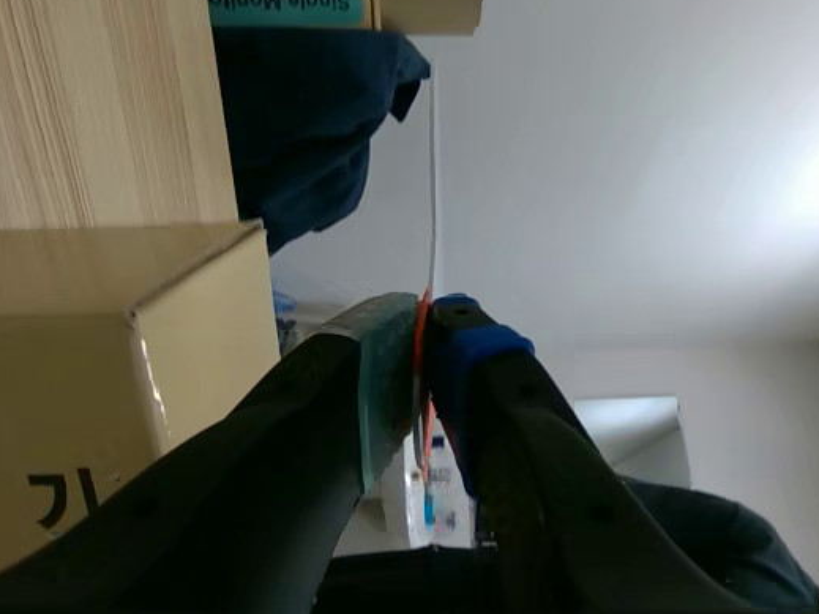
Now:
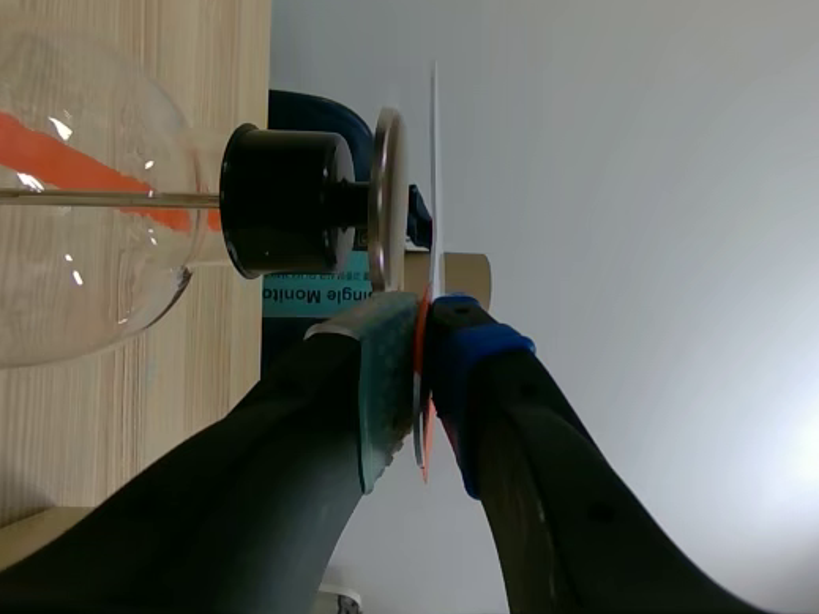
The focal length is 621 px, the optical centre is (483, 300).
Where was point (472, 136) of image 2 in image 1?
out of view
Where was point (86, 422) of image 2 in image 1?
out of view
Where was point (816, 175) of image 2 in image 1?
out of view
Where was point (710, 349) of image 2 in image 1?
[724, 74]
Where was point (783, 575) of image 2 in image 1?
[764, 302]
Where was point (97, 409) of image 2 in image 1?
out of view
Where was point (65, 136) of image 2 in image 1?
out of view
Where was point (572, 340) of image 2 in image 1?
[573, 65]
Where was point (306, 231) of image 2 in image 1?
out of view
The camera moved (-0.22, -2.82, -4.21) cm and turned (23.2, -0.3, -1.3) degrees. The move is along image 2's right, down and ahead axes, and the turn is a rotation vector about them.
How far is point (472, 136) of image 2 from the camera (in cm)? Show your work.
Same point in image 1: out of view, so can't triangulate
Estimated depth ≈ 101.2 cm
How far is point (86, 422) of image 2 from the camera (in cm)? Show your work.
Same point in image 1: out of view, so can't triangulate
Estimated depth ≈ 27.7 cm
